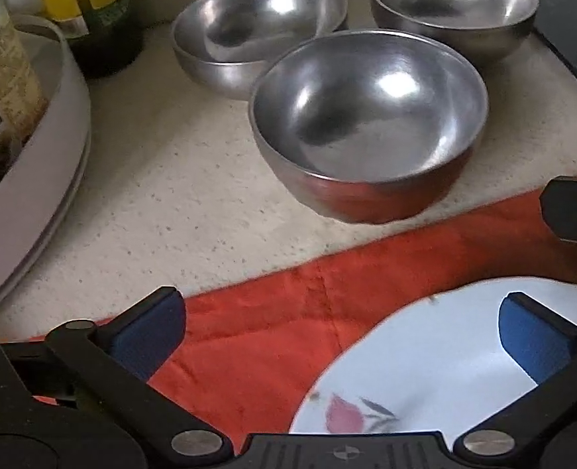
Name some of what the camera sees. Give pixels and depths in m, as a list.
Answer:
- red cloth (267, 343): 0.216 m
- white plate (440, 376): 0.185 m

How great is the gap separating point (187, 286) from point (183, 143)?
4.11 inches

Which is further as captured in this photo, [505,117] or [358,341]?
[505,117]

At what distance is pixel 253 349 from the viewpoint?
216 millimetres

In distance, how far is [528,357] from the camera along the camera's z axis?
11.4 cm

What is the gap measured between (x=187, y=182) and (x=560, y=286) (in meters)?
0.207

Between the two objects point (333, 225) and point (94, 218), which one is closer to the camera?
point (333, 225)

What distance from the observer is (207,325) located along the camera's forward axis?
0.227 meters

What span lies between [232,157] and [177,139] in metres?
0.045

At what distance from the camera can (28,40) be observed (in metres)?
0.294

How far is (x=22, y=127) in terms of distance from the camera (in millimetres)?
244

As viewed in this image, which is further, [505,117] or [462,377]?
[505,117]

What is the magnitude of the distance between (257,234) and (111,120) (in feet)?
0.516

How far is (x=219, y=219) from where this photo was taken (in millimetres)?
266

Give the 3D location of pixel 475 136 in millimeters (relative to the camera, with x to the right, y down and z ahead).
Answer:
(79, -41, 196)

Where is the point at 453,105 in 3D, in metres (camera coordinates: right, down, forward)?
(0.082, -0.063, 0.230)

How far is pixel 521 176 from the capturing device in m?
0.250

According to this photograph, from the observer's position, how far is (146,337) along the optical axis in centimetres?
11.7
